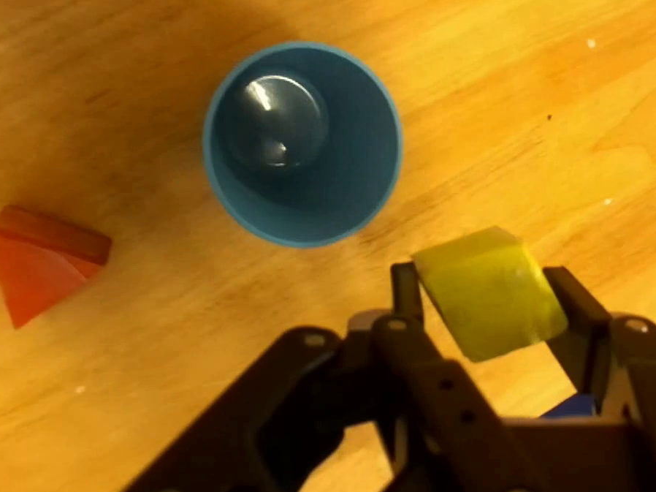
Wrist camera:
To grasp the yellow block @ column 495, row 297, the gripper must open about 31 millimetres.
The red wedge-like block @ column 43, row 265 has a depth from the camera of 225 millimetres.
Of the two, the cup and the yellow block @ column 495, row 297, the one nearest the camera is the yellow block.
